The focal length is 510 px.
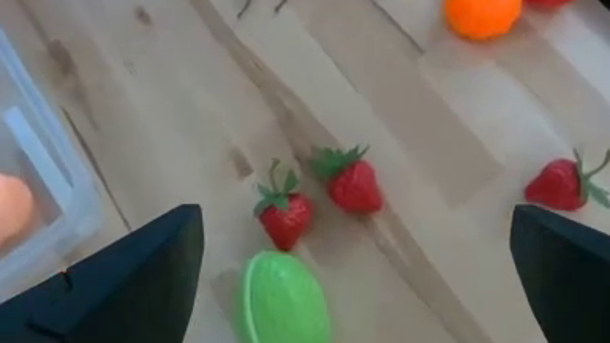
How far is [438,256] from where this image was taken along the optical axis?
12.38 inches

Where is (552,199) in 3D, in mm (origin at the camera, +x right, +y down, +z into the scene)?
(148, 17, 302)

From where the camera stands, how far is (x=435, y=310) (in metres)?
0.306

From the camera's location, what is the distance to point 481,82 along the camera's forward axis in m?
0.345

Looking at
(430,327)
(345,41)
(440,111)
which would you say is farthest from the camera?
(345,41)

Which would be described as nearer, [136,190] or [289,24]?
[136,190]

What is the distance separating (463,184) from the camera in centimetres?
32.5

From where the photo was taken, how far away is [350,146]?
0.340 meters

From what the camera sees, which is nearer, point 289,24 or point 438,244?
point 438,244

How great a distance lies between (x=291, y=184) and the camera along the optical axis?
333mm

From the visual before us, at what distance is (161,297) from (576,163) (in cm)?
28.4

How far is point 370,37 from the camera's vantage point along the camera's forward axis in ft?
1.188

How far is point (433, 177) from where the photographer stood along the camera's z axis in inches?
12.94

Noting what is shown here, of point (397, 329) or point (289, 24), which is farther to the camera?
point (289, 24)

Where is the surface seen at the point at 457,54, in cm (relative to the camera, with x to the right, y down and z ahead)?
(10.7, -8.2, 35.2)

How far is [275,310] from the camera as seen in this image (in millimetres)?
273

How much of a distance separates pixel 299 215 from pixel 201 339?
0.308ft

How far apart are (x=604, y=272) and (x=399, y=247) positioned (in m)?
0.242

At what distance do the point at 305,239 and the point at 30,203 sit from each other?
17.6cm

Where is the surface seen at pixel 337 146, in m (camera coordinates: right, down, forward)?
(0.022, -0.017, 0.341)

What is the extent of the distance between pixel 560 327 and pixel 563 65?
0.990 ft

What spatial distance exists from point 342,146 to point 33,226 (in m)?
0.208

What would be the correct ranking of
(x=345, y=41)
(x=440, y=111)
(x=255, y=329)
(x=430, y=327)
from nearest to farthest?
1. (x=255, y=329)
2. (x=430, y=327)
3. (x=440, y=111)
4. (x=345, y=41)
